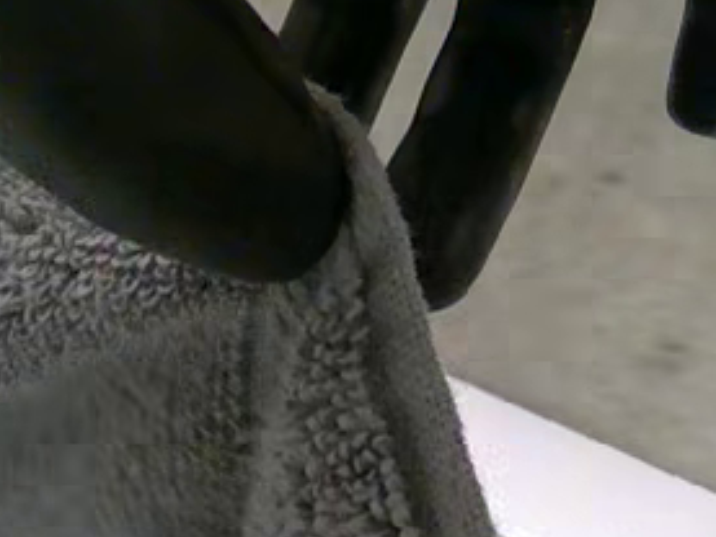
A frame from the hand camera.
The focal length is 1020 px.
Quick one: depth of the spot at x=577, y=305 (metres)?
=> 0.68
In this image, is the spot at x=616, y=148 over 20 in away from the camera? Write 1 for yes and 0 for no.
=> 1
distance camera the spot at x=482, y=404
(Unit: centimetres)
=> 69
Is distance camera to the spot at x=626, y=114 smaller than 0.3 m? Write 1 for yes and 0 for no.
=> 0
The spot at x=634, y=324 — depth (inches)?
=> 26
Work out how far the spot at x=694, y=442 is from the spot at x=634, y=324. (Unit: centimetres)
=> 9
